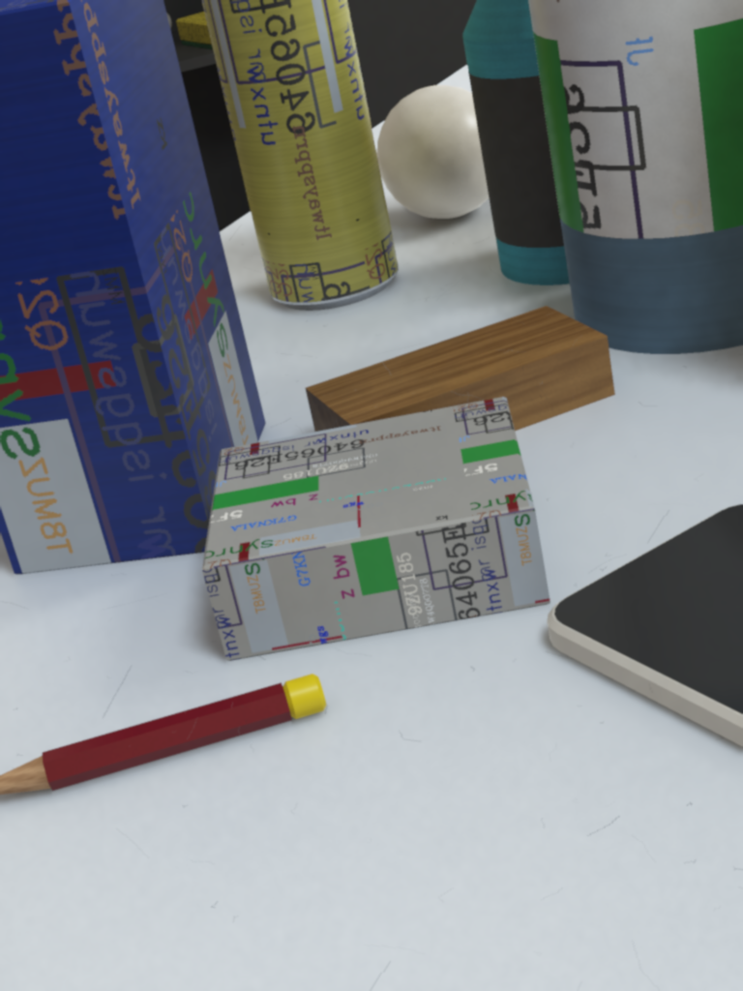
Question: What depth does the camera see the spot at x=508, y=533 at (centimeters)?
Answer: The spot at x=508, y=533 appears at a camera distance of 38.8 cm.

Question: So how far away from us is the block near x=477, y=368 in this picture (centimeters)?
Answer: The distance between the lens and the block near x=477, y=368 is 49.1 cm.

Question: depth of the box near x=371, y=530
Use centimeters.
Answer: The distance from the camera to the box near x=371, y=530 is 39.0 cm.

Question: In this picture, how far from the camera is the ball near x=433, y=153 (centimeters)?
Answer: The depth of the ball near x=433, y=153 is 66.9 cm.

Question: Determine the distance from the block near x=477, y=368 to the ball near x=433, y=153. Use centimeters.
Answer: The block near x=477, y=368 and the ball near x=433, y=153 sit about 20.6 cm from each other.

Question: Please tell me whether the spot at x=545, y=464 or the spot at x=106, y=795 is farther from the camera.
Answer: Of the spot at x=545, y=464 and the spot at x=106, y=795, the one farther from the camera is the spot at x=545, y=464.

